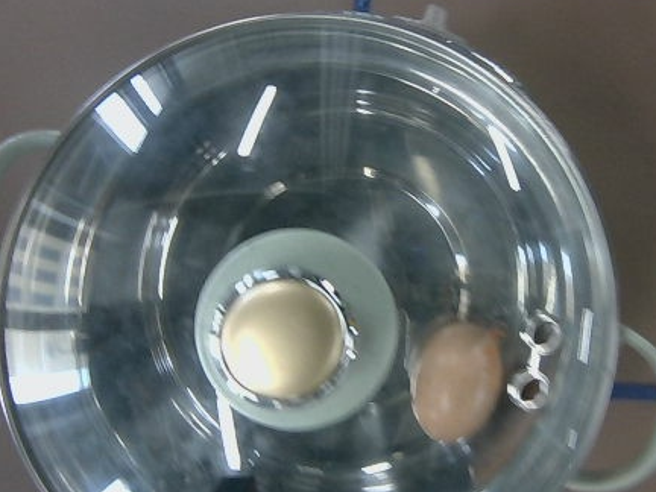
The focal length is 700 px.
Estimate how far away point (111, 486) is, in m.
0.29
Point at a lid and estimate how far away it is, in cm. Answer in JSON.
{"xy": [307, 261], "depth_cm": 23.1}
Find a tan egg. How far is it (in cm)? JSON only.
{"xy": [459, 372], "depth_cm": 29.7}
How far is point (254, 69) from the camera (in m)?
0.29
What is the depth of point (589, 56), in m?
0.40
